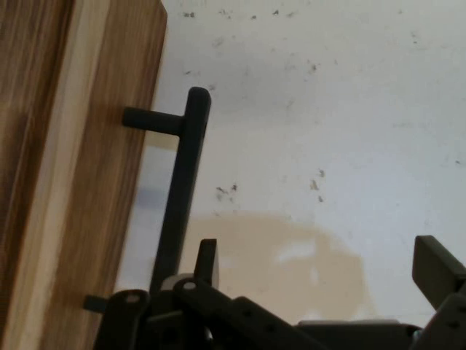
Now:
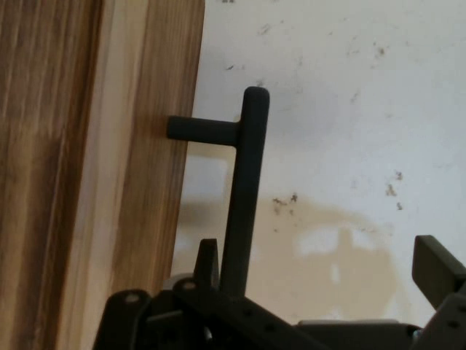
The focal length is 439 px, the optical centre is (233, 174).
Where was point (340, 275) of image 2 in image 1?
[268, 255]
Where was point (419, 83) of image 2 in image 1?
[342, 96]
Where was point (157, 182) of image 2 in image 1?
[111, 161]
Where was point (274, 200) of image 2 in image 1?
[217, 188]
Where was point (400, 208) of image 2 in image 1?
[321, 201]
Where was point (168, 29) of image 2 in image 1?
[128, 34]
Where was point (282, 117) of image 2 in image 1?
[228, 117]
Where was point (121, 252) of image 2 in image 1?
[72, 212]
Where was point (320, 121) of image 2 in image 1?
[260, 123]
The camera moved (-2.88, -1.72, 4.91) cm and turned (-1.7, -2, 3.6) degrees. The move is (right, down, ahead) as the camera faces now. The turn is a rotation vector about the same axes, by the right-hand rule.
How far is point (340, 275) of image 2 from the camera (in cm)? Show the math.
Same point in image 1: (268, 255)
Lens distortion: small
Corrected for the turn = (268, 255) rotated by (1.7, 2, -3.6) degrees = (288, 239)
Shift in x = 288 − 340 = -52 px
Pixels from centre = 288 − 233 = 55 px
Depth = (focal length × move right − pixels from centre × move ahead) ÷ shift = (439 × (-2.88) − 55 × 4.91) ÷ (-52) = (-1264.32 − 270.05) ÷ (-52) = -1534.37 ÷ (-52) = 29.5 cm
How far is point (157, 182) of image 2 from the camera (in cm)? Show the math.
Same point in image 1: (111, 161)
Lens distortion: small
Corrected for the turn = (111, 161) rotated by (1.7, 2, -3.6) degrees = (126, 155)
Shift in x = 126 − 157 = -31 px
Pixels from centre = 126 − 233 = -107 px
Depth = (focal length × move right − pixels from centre × move ahead) ÷ shift = (439 × (-2.88) − (-107) × 4.91) ÷ (-31) = (-1264.32 − (-525.37)) ÷ (-31) = -738.95 ÷ (-31) = 23.8 cm
